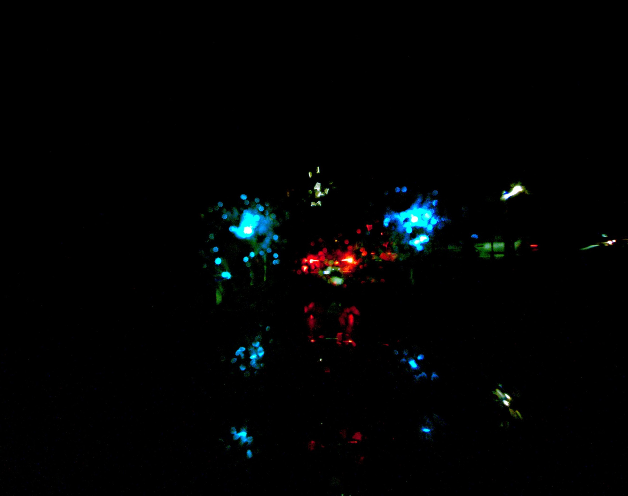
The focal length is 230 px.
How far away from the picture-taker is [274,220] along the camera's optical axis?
31239 mm

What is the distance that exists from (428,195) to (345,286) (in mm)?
4386

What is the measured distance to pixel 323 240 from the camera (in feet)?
101

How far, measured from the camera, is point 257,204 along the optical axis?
31561 millimetres

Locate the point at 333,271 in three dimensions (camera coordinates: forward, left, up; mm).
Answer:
(8364, -547, -865)

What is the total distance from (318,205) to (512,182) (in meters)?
20.0

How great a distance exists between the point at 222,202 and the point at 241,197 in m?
4.21

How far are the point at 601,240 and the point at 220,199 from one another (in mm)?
48407

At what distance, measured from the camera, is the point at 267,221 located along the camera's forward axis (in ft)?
103

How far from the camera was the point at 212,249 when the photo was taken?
99.7ft

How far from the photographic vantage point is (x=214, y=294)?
7.54 meters

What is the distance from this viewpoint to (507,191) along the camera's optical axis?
15376 millimetres

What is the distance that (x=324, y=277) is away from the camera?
841 cm

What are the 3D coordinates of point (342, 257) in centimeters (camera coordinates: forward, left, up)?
(842, -87, -39)

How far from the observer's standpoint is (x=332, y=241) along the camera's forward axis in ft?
101

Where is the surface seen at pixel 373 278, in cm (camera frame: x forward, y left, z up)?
(1239, -289, -165)
